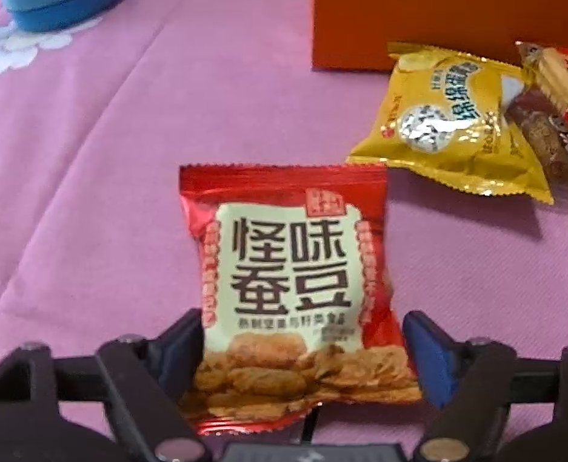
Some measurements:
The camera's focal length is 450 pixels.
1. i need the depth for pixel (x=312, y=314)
13.5 cm.
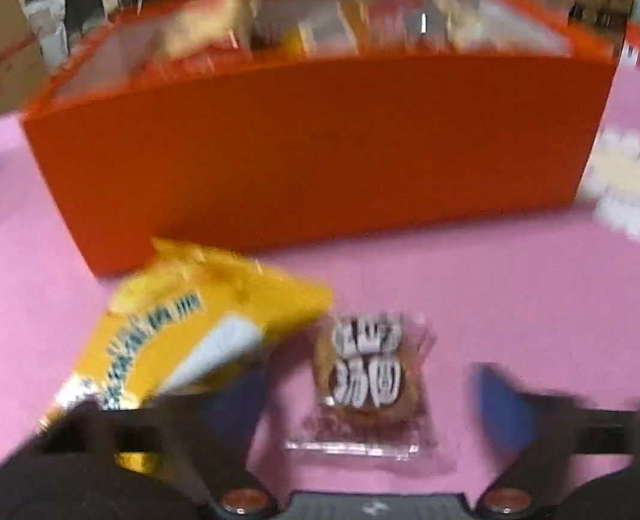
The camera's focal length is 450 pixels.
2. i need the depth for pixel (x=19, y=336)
20.9 cm.
